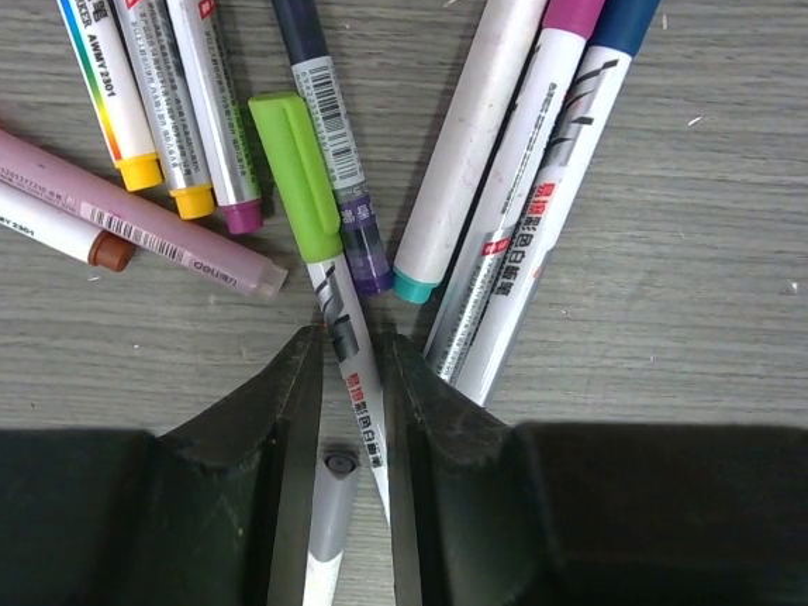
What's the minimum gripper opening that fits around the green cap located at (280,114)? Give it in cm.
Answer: 1.2 centimetres
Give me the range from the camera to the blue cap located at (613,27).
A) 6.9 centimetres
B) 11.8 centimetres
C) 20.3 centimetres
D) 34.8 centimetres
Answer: B
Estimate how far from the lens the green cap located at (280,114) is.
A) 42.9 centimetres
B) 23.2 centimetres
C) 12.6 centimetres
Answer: C
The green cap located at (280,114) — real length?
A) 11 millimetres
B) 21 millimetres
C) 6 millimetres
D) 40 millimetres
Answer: D
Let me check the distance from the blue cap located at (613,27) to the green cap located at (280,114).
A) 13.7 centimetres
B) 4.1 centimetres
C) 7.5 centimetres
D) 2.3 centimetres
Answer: C
